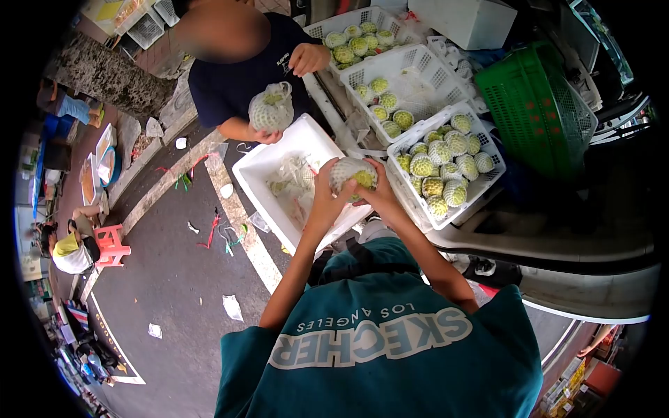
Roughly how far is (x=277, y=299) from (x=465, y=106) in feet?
3.134

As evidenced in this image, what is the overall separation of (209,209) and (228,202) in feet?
0.595

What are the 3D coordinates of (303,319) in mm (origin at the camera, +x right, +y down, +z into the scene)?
(-57, 171, 286)

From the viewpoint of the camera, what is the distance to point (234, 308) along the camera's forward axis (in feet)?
4.128

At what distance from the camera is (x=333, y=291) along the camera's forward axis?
0.335 metres

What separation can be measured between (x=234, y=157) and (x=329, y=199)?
124.5 cm

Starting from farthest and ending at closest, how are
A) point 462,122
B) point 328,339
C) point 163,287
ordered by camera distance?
point 163,287 > point 462,122 > point 328,339

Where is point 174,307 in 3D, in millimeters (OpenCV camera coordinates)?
(-1458, 891, 1277)

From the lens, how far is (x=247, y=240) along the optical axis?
1326 millimetres

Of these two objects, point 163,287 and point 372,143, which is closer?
point 372,143

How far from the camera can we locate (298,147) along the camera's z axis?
1.108 m

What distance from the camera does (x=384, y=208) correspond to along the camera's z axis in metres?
0.373

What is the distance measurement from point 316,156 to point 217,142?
81.5cm

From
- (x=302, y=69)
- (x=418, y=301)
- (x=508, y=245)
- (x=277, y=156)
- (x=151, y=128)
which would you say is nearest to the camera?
(x=418, y=301)

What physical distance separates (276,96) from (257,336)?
1.444 ft

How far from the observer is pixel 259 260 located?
4.356 feet

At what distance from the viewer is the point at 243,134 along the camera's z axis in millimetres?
489

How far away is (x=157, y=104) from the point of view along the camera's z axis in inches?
41.87

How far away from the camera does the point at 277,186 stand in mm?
1085

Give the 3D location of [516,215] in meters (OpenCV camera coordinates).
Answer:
(0.721, 0.040, 0.663)

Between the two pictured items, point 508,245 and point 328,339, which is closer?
point 328,339

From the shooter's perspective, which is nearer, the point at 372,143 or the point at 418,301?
the point at 418,301

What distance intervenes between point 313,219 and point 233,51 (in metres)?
0.397
